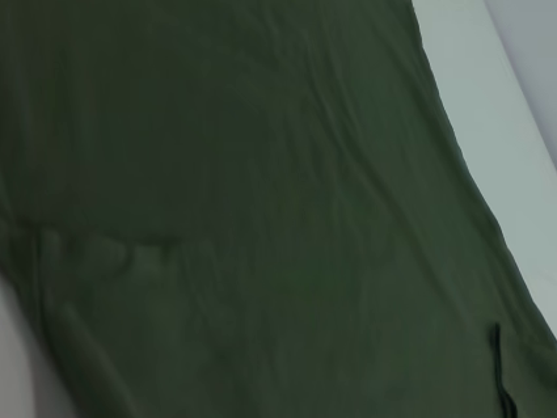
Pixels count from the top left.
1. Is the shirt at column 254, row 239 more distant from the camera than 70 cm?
No
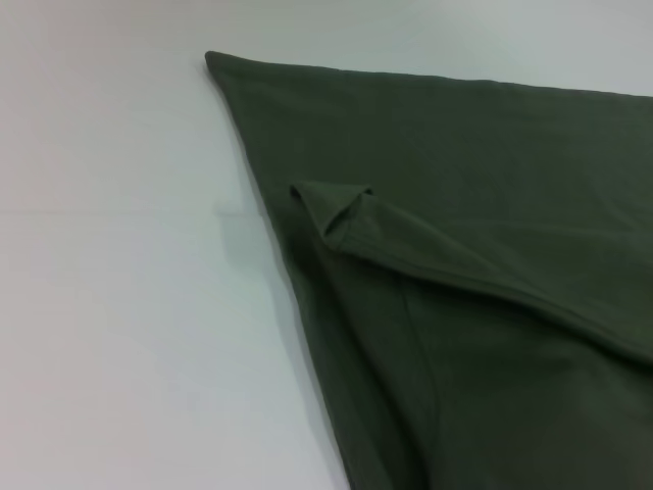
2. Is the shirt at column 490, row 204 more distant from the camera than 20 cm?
Yes
